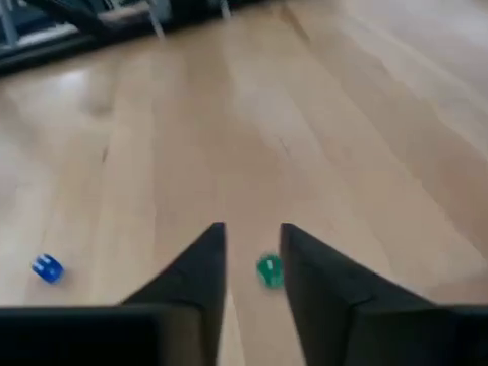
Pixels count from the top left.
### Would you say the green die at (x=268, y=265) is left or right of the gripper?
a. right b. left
a.

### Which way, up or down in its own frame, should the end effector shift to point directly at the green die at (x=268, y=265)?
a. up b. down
b.

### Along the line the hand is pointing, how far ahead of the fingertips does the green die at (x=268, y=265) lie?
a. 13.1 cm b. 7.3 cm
b.

